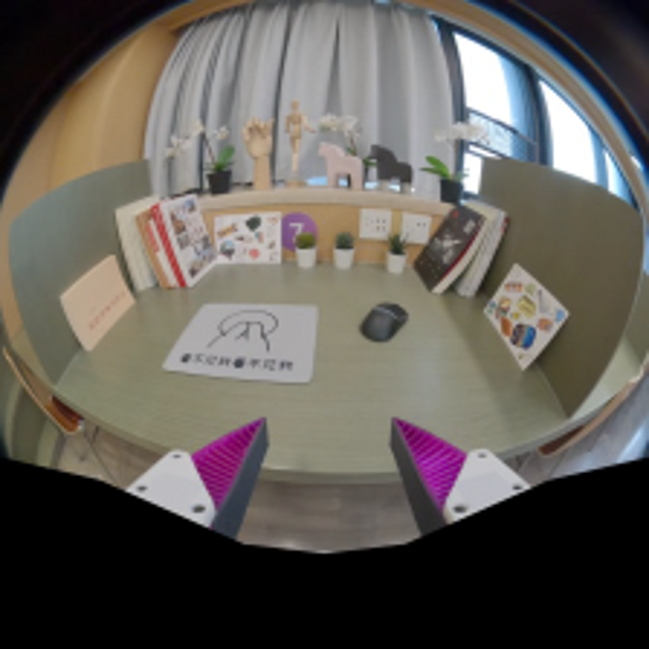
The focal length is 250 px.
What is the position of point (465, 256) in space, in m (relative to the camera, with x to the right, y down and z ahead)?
(0.330, -0.159, 0.519)

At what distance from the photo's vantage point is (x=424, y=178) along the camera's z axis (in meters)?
0.874

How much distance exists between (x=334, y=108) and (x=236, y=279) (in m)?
0.844

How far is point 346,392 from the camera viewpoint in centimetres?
34.5

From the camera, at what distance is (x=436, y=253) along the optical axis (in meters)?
0.616

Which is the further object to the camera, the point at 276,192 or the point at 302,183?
the point at 302,183

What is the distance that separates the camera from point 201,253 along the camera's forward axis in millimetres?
640

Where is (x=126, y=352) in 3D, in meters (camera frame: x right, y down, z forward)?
(-0.397, 0.057, 0.385)

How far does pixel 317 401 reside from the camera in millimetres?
332

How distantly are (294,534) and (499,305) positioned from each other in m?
1.010

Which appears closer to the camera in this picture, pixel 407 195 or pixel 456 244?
pixel 456 244

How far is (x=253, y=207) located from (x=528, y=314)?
735mm

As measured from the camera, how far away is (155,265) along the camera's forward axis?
555 millimetres

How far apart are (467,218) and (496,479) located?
0.631 meters

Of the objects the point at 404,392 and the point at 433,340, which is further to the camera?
the point at 433,340

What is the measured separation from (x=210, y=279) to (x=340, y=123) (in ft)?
2.039

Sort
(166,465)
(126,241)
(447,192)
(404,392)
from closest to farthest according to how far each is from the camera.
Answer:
(166,465)
(404,392)
(126,241)
(447,192)

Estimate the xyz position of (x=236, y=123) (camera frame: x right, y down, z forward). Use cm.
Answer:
(-37.7, -85.0, 76.4)

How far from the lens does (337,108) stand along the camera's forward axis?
76.4 cm

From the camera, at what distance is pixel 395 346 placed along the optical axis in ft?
1.401

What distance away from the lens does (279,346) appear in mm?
418

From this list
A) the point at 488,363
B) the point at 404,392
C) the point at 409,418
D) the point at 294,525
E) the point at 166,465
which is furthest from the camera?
the point at 294,525

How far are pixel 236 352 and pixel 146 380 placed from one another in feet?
0.559
